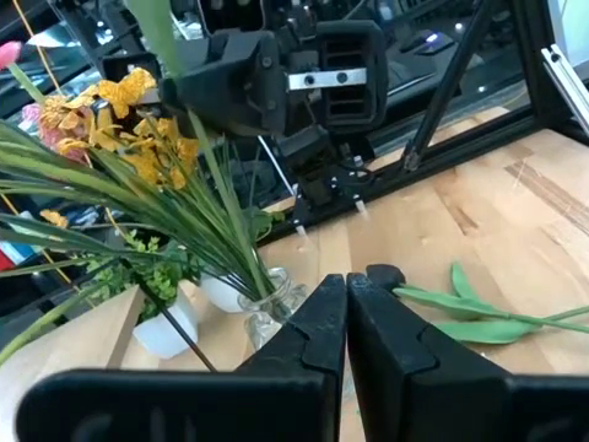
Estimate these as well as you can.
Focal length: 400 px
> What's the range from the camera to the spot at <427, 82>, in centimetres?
87.2 cm
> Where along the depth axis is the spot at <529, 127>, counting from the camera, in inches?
23.4 in
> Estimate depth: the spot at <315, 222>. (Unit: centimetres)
67.4 cm
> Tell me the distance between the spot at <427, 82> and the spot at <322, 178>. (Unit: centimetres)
40.3 cm
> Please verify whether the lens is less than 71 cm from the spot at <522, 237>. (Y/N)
Y
